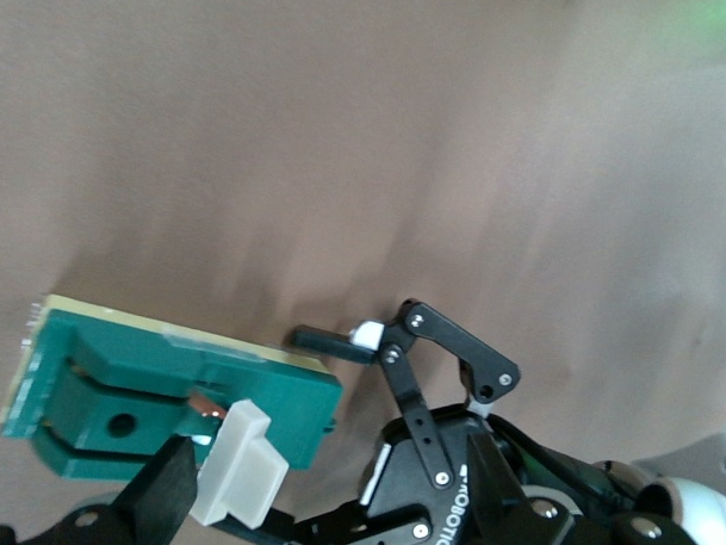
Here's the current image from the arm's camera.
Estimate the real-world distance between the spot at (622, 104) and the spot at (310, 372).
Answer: 0.265 m
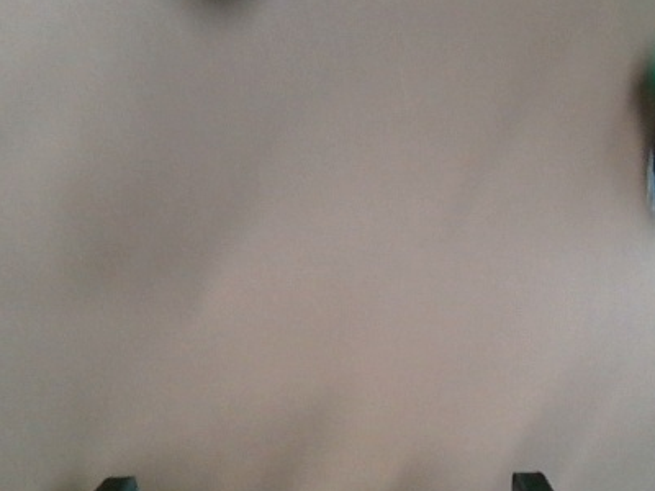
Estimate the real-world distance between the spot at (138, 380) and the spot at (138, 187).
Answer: 0.066 m
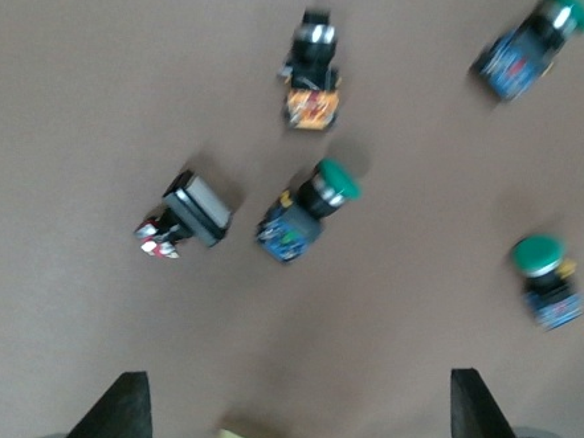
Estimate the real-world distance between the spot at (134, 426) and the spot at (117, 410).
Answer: 0.015 m
